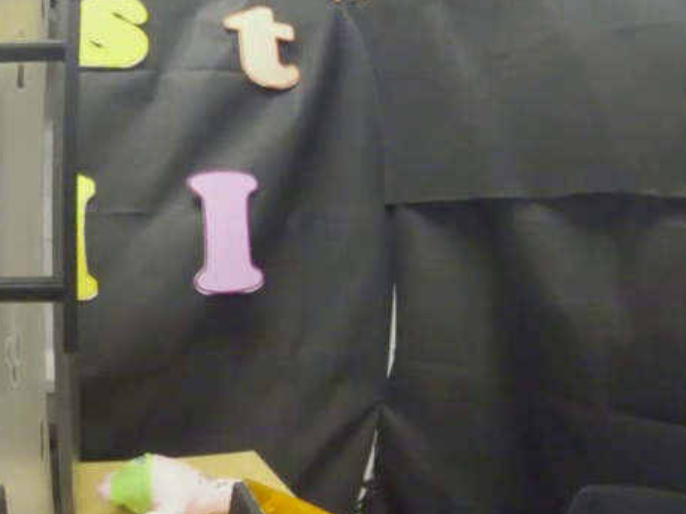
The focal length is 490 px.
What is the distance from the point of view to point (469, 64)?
0.532 metres

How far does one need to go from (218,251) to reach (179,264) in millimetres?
47

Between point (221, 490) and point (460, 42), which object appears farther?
point (460, 42)

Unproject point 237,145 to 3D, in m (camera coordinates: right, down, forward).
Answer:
(-0.114, -0.148, 0.539)

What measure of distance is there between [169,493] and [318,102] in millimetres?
523

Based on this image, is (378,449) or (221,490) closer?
(221,490)

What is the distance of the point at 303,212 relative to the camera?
1.913 ft

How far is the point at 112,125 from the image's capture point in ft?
1.539

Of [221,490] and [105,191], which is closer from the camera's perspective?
[221,490]

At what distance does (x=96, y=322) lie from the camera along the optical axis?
0.448 metres

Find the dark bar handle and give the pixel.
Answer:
[66,178]

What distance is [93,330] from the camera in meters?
0.446

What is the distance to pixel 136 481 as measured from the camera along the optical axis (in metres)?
0.281

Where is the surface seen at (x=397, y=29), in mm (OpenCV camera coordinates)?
(112, -342, 594)

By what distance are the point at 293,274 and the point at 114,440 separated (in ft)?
1.008

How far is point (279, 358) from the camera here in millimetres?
570

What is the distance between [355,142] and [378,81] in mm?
112

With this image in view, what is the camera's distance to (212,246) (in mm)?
516
